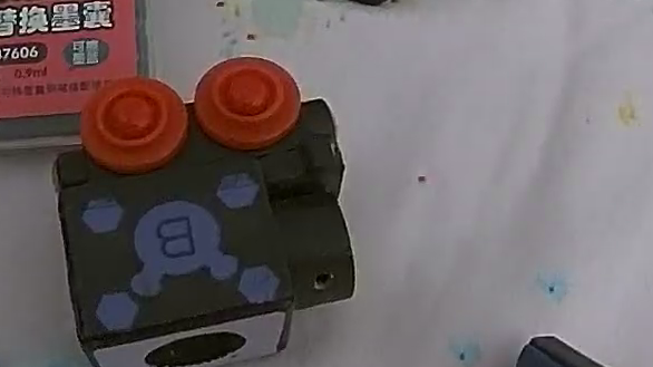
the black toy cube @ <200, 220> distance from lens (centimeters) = 14
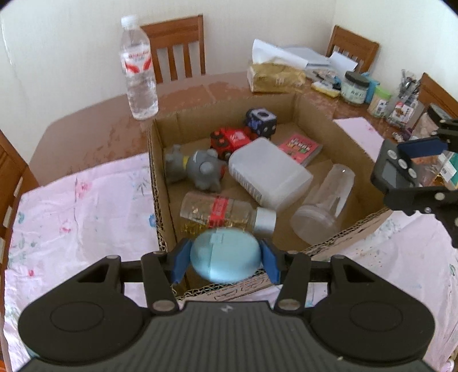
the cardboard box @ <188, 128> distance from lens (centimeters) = 31
